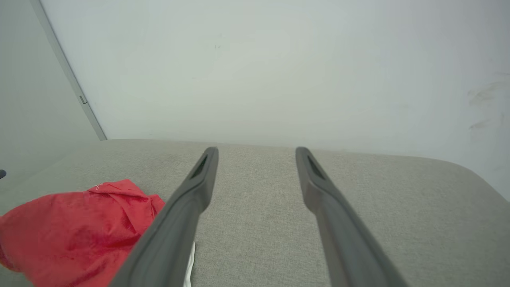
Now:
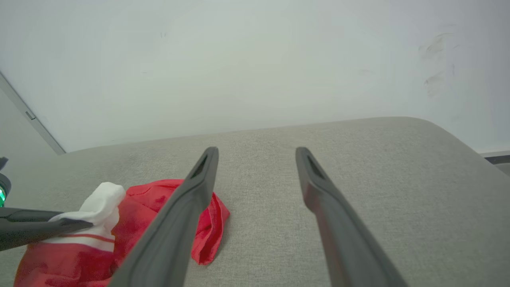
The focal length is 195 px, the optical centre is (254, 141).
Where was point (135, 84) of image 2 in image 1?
[182, 87]
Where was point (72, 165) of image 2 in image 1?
[117, 153]
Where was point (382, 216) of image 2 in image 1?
[415, 262]
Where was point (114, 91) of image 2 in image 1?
[162, 91]
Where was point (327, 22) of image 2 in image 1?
[376, 55]
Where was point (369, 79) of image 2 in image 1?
[411, 116]
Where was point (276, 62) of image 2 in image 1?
[319, 86]
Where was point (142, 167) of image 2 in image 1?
[181, 167]
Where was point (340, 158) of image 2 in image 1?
[375, 194]
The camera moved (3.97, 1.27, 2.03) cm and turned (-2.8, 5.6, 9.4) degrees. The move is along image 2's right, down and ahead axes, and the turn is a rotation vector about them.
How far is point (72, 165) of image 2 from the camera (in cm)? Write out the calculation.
In image 1: (117, 153)
Lens distortion: too large to triangulate
Depth by eye: about 49.7 cm
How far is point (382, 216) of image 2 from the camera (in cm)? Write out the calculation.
In image 1: (415, 262)
Lens distortion: too large to triangulate
Depth by eye: about 24.6 cm
